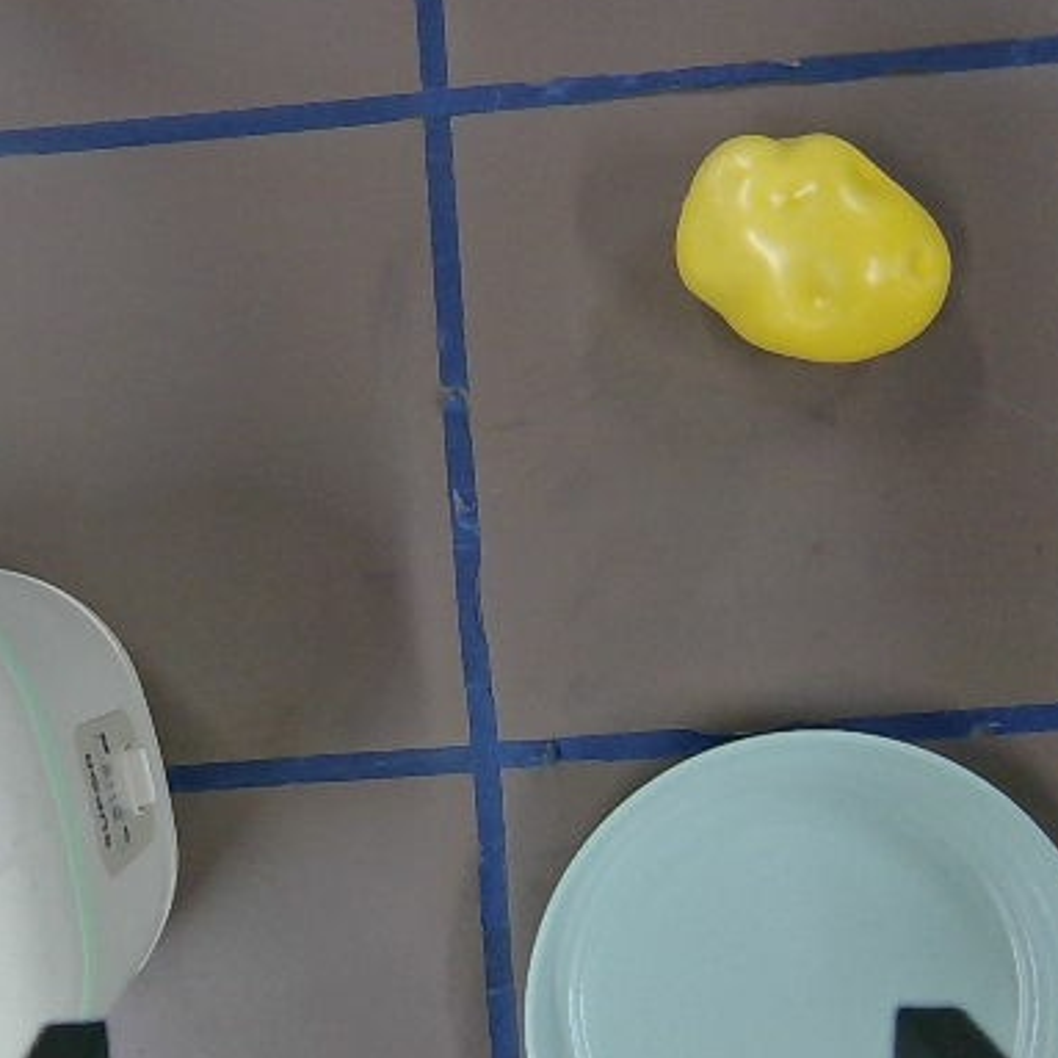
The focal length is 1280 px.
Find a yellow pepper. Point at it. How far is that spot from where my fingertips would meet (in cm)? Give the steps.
Where the fingertips would meet: pixel (495, 1048), depth ≈ 16.0 cm
Yellow pepper: pixel (808, 247), depth ≈ 41.8 cm
Forward = object depth − fingertip depth = 41.8 − 16.0 = 25.8 cm
Right of the fingertips ≈ 12.0 cm
Down from the fingertips ≈ -16.5 cm
Distance = √(forward² + right² + down²) = √(25.8² + 12.0² + (-16.5)²) = 32.9 cm
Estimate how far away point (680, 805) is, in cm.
45.1
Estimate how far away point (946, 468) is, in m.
0.463
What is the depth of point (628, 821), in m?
0.449
